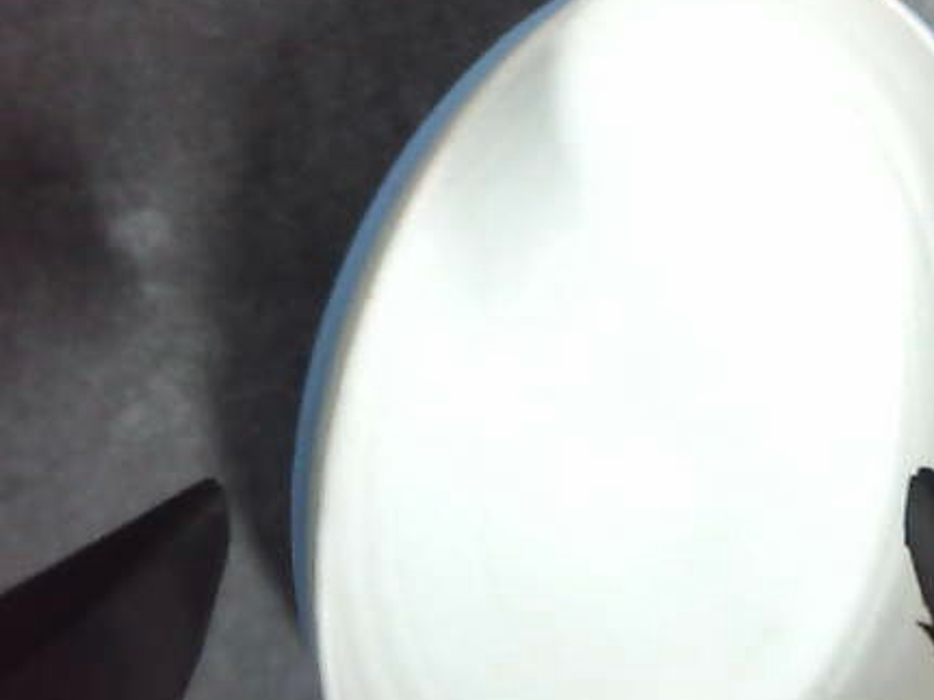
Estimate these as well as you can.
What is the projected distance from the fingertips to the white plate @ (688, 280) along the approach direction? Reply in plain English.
The forward offset of the white plate @ (688, 280) from the gripper's fingertips along the tool axis is 9.7 cm.
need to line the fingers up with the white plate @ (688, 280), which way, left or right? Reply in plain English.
With the gripper as reference, the white plate @ (688, 280) sits to the right.
